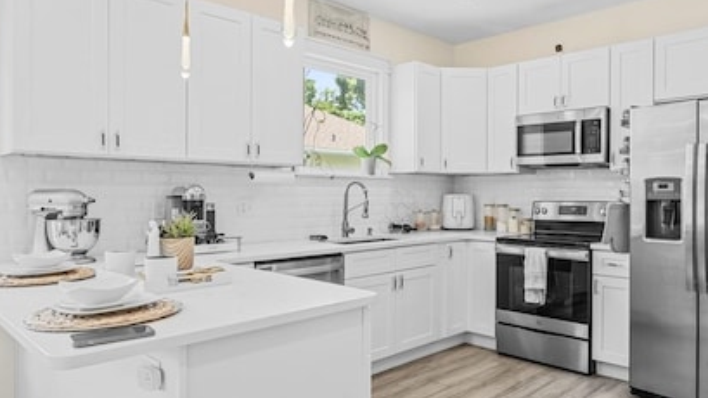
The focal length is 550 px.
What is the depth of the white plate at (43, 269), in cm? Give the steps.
Opposite edges: (0, 272), (77, 266)
Actual span ≈ 30.9 cm
Span in pixels = √((77 − 0)² + (272 − 266)²) = 77 px
Depth = focal length × actual span / span in pixels = 550 × 30.9 / 77 = 220.7 cm
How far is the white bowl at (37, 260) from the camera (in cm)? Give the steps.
Opposite edges: (13, 263), (69, 258)
Actual span ≈ 22.1 cm
Span in pixels = √((69 − 13)² + (263 − 258)²) = 56 px
Depth = focal length × actual span / span in pixels = 550 × 22.1 / 56 = 217.1 cm
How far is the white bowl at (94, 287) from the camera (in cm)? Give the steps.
Opposite edges: (61, 300), (135, 278)
Actual span ≈ 20.4 cm
Span in pixels = √((135 − 61)² + (300 − 278)²) = 77 px
Depth = focal length × actual span / span in pixels = 550 × 20.4 / 77 = 145.7 cm
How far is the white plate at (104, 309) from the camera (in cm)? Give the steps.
Opposite edges: (54, 310), (157, 298)
Actual span ≈ 28.3 cm
Span in pixels = √((157 − 54)² + (310 − 298)²) = 104 px
Depth = focal length × actual span / span in pixels = 550 × 28.3 / 104 = 149.7 cm
